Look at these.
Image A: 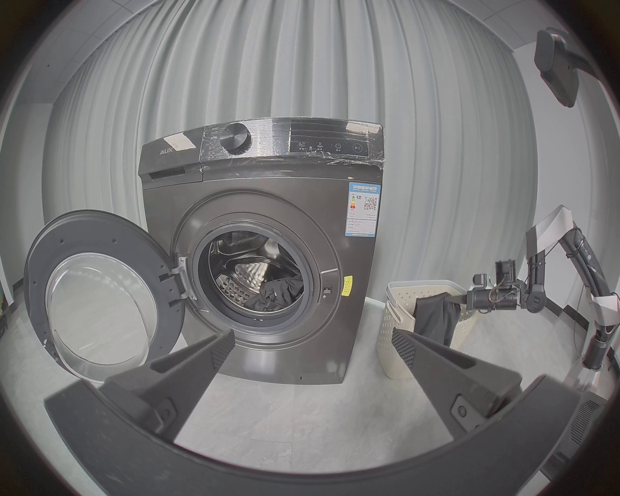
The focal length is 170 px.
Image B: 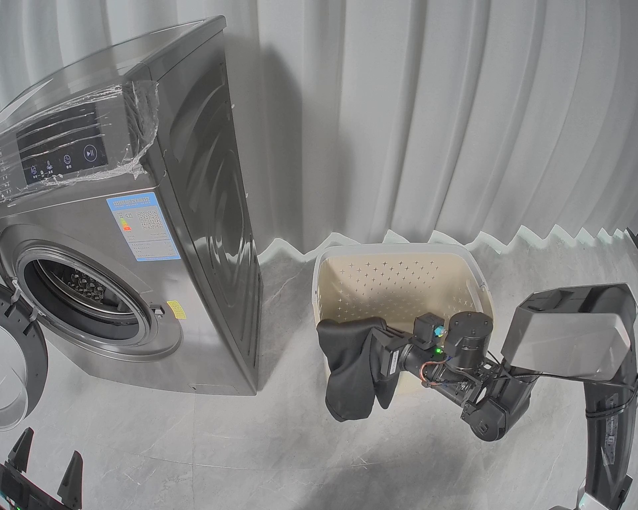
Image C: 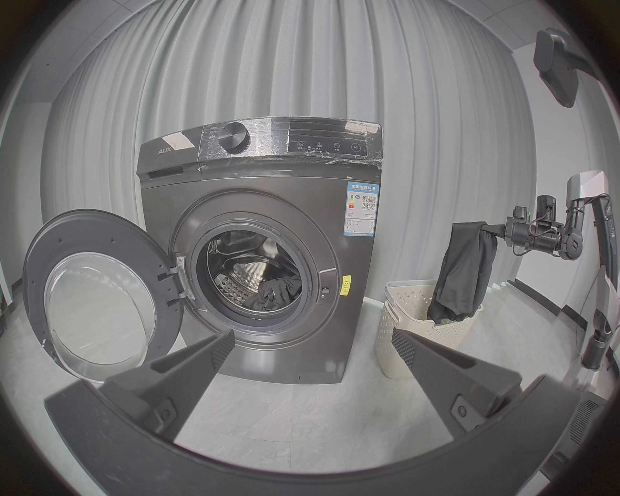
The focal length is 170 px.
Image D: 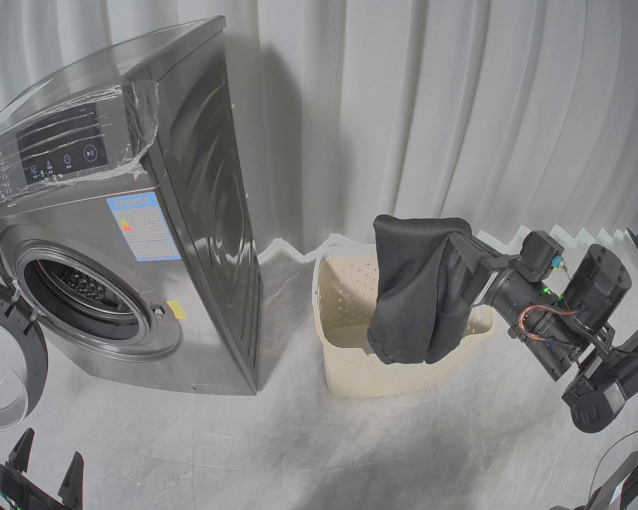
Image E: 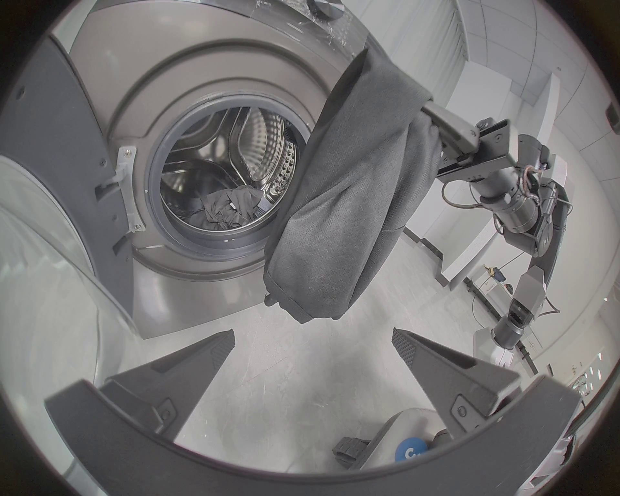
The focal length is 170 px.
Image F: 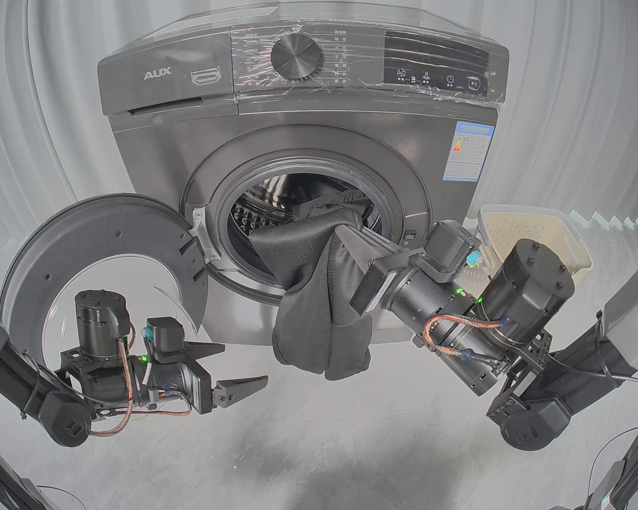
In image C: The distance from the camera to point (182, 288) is 40 centimetres.
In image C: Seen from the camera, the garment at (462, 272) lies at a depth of 36 centimetres.
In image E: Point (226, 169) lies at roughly 49 centimetres from the camera.
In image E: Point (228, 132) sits 40 centimetres from the camera.
